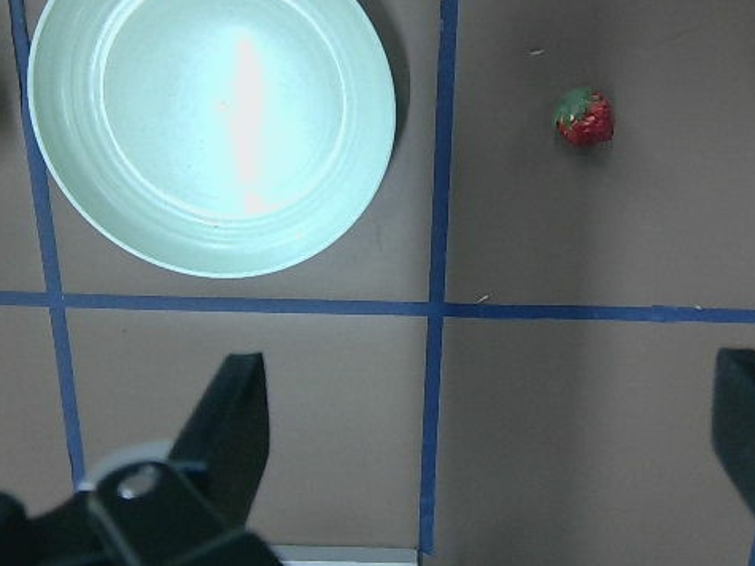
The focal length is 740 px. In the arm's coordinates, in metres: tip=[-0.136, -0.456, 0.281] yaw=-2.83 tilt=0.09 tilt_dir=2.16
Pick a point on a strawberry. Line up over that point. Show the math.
Strawberry: pixel (584, 116)
Going straight down, the gripper lands at: (452, 108)
Offset right in the picture ≈ 0.072 m
Offset up in the picture ≈ -0.002 m
Picture right, in the arm's axes = (cos(yaw), sin(yaw)) = (cos(-2.83), sin(-2.83)) = (-0.952, -0.307)
Picture up, in the arm's axes = (-sin(yaw), cos(yaw)) = (0.307, -0.952)
Move = offset right · picture right + offset up · picture up = 0.072 · (-0.952, -0.307) + (-0.002) · (0.307, -0.952) = (-0.069, -0.020) m
Goal = tip + move = (-0.136, -0.456) + (-0.069, -0.020) = (-0.205, -0.476) m
Distance to move = √((-0.069)² + (-0.020)²) = 0.072 m
Already lined up (within 0.02 m)? 0.072 ≥ 0.02, so no
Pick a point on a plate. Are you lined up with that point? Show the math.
Plate: pixel (212, 91)
Going straight down, the gripper lands at: (452, 108)
Offset right in the picture ≈ -0.136 m
Offset up in the picture ≈ 0.014 m
Picture right, in the arm's axes = (cos(yaw), sin(yaw)) = (cos(-2.83), sin(-2.83)) = (-0.952, -0.307)
Picture up, in the arm's axes = (-sin(yaw), cos(yaw)) = (0.307, -0.952)
Move = offset right · picture right + offset up · picture up = -0.136 · (-0.952, -0.307) + 0.014 · (0.307, -0.952) = (0.134, 0.028) m
Goal = tip + move = (-0.136, -0.456) + (0.134, 0.028) = (-0.002, -0.428) m
Distance to move = √(0.134² + 0.028²) = 0.137 m
Lined up (within 0.02 m)? 0.137 ≥ 0.02, so no
